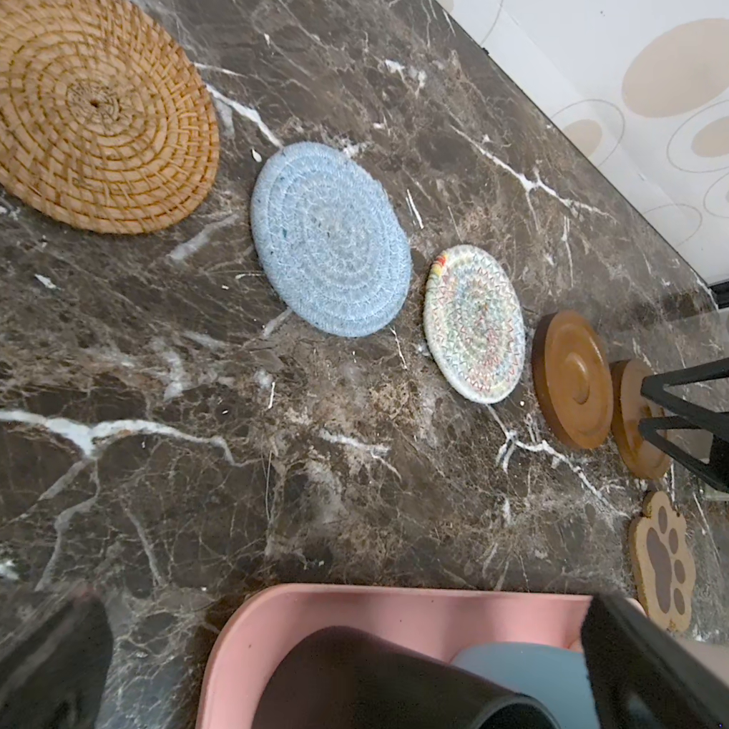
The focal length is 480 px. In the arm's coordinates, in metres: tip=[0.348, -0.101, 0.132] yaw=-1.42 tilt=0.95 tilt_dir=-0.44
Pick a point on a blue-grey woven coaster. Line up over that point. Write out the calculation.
Blue-grey woven coaster: at (333, 245)
Spot straight below the gripper: (148, 565)
Offset right in the picture ≈ 0.080 m
Offset up in the picture ≈ 0.149 m
Picture right, in the arm's axes = (cos(yaw), sin(yaw)) = (cos(-1.42), sin(-1.42)) = (0.150, -0.989)
Picture up, in the arm's axes = (-sin(yaw), cos(yaw)) = (0.989, 0.150)
Move = offset right × picture right + offset up × picture up = 0.080 × (0.150, -0.989) + 0.149 × (0.989, 0.150) = (0.159, -0.057) m
New position = tip + move = (0.348, -0.101) + (0.159, -0.057) = (0.507, -0.158) m
Length of the move = √(0.159² + (-0.057)²) = 0.169 m
Lined up already (within 0.02 m)? 0.169 ≥ 0.02, so no
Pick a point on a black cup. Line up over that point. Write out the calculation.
Black cup: at (365, 710)
Spot straight below the gripper: (148, 565)
Offset right in the picture ≈ 0.059 m
Offset up in the picture ≈ -0.042 m
Picture right, in the arm's axes = (cos(yaw), sin(yaw)) = (cos(-1.42), sin(-1.42)) = (0.150, -0.989)
Picture up, in the arm's axes = (-sin(yaw), cos(yaw)) = (0.989, 0.150)
Move = offset right × picture right + offset up × picture up = 0.059 × (0.150, -0.989) + (-0.042) × (0.989, 0.150) = (-0.033, -0.065) m
New position = tip + move = (0.348, -0.101) + (-0.033, -0.065) = (0.315, -0.166) m
Length of the move = √((-0.033)² + (-0.065)²) = 0.073 m
Lined up already (within 0.02 m)? 0.073 ≥ 0.02, so no
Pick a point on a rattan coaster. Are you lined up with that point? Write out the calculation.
Rattan coaster: at (70, 86)
Spot straight below the gripper: (148, 565)
Offset right in the picture ≈ -0.051 m
Offset up in the picture ≈ 0.176 m
Picture right, in the arm's axes = (cos(yaw), sin(yaw)) = (cos(-1.42), sin(-1.42)) = (0.150, -0.989)
Picture up, in the arm's axes = (-sin(yaw), cos(yaw)) = (0.989, 0.150)
Move = offset right × picture right + offset up × picture up = -0.051 × (0.150, -0.989) + 0.176 × (0.989, 0.150) = (0.166, 0.077) m
New position = tip + move = (0.348, -0.101) + (0.166, 0.077) = (0.514, -0.024) m
Length of the move = √(0.166² + 0.077²) = 0.183 m
Lined up (within 0.02 m)? 0.183 ≥ 0.02, so no
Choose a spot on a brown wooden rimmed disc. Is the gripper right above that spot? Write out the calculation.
Brown wooden rimmed disc: at (571, 375)
Spot straight below the gripper: (148, 565)
Offset right in the picture ≈ 0.327 m
Offset up in the picture ≈ 0.113 m
Picture right, in the arm's axes = (cos(yaw), sin(yaw)) = (cos(-1.42), sin(-1.42)) = (0.150, -0.989)
Picture up, in the arm's axes = (-sin(yaw), cos(yaw)) = (0.989, 0.150)
Move = offset right × picture right + offset up × picture up = 0.327 × (0.150, -0.989) + 0.113 × (0.989, 0.150) = (0.161, -0.306) m
New position = tip + move = (0.348, -0.101) + (0.161, -0.306) = (0.509, -0.407) m
Length of the move = √(0.161² + (-0.306)²) = 0.346 m
Lined up (within 0.02 m)? 0.346 ≥ 0.02, so no
